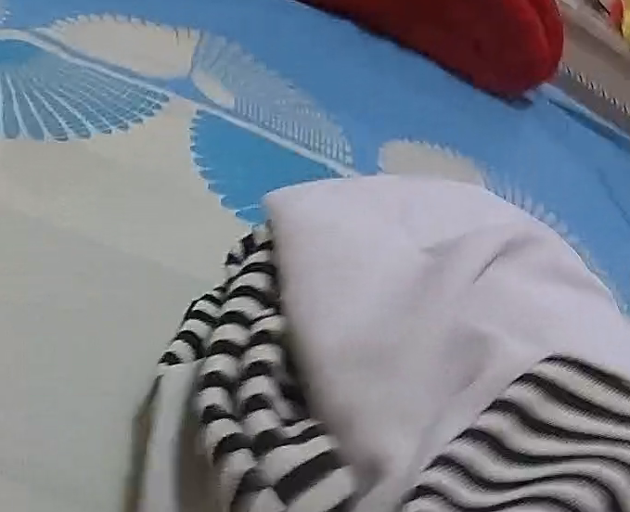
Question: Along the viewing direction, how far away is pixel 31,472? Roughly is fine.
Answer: 9 inches

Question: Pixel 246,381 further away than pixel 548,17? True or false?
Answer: False

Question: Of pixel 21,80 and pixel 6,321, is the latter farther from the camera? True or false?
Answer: False

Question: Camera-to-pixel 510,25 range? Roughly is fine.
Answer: 35 inches

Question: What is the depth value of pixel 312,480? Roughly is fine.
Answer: 7 inches

